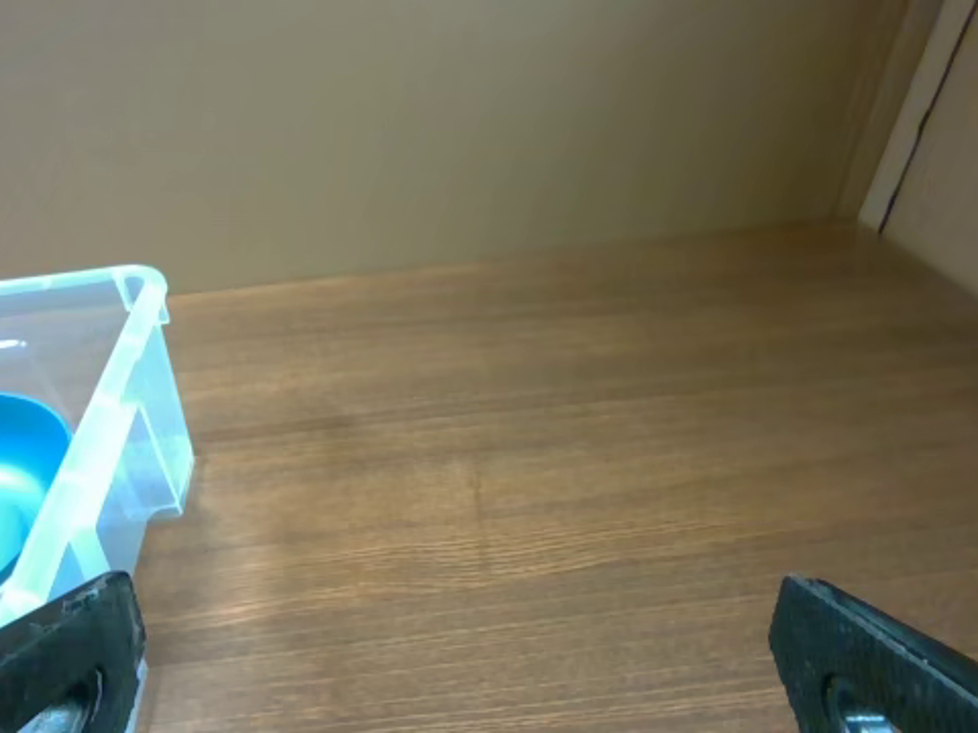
**Question:** How far is the container at (51, 339) in front of your fingers, counting only the gripper's forward direction? Round it.
**Answer:** 12 in

**Question:** In this picture, the container at (51, 339) is left of the gripper or right?
**Answer:** left

